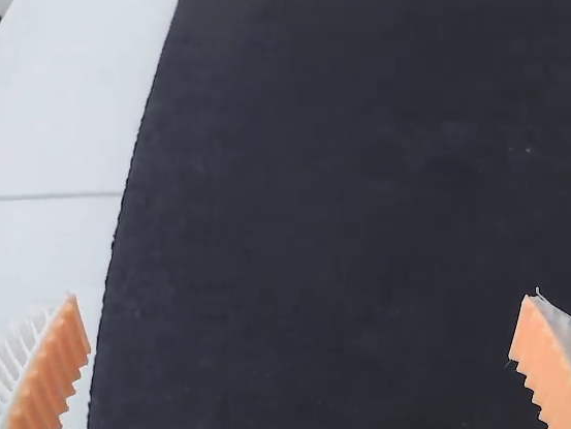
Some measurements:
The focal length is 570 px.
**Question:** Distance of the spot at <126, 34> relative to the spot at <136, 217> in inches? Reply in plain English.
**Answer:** Around 9 in.

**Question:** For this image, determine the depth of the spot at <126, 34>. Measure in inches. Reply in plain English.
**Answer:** 21 in from the camera.

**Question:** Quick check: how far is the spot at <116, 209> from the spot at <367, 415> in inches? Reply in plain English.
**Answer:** 10 in or so.

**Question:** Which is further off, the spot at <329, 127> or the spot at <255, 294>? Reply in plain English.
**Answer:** It's the spot at <329, 127>.

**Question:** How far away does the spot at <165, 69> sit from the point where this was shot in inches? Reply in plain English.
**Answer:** Depth: 19 in.

